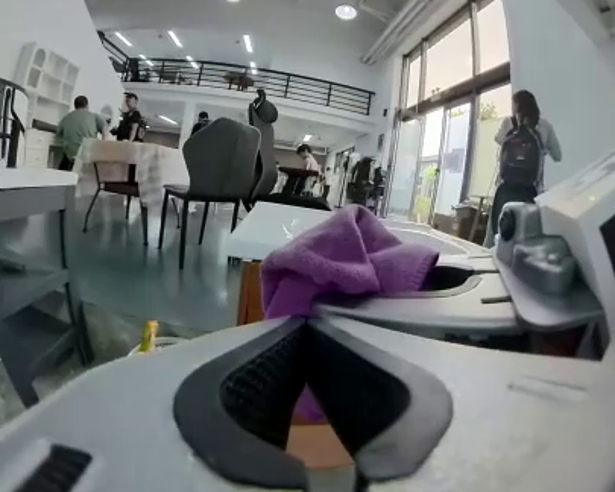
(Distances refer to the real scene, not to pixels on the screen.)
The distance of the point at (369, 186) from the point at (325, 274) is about 5.45 metres.
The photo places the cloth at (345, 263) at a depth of 0.12 metres.
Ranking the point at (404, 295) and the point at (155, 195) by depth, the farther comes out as the point at (155, 195).
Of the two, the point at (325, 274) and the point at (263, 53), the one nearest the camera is the point at (325, 274).
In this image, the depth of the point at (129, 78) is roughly 4.32 metres.
